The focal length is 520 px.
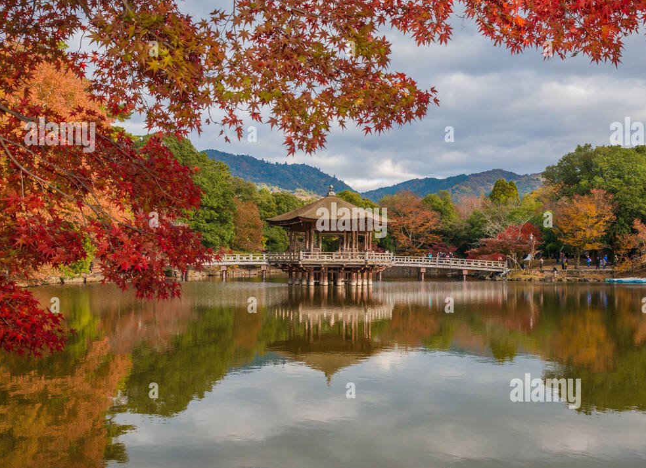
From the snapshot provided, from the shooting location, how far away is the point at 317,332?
12088mm

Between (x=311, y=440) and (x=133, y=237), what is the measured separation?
285cm

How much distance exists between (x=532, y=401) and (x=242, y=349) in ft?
18.5

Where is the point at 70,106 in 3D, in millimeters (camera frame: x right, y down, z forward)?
(-8095, -4097, 17375)

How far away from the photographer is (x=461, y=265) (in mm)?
34110

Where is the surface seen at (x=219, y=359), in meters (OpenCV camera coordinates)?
(-1.81, 2.22, 9.24)

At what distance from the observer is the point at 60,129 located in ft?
14.2

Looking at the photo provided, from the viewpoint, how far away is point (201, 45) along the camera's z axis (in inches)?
149

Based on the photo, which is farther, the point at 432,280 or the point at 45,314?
the point at 432,280

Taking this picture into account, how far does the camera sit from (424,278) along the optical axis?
37.9 m

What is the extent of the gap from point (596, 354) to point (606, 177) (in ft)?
104

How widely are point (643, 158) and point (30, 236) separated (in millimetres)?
41953

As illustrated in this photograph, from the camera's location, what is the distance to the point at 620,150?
126 ft

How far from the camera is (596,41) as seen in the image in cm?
403

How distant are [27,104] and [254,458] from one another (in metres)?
3.73

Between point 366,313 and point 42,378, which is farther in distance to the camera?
point 366,313

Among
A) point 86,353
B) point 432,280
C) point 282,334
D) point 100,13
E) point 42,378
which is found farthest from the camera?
point 432,280

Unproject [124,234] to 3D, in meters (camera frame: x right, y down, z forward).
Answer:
(-1.36, 0.01, 3.66)

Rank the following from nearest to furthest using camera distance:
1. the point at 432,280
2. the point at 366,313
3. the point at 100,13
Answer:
the point at 100,13, the point at 366,313, the point at 432,280

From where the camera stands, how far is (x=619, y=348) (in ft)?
32.4

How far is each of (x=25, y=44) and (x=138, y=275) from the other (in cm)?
270

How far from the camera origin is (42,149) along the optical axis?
169 inches

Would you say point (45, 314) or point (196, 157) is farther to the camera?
point (196, 157)
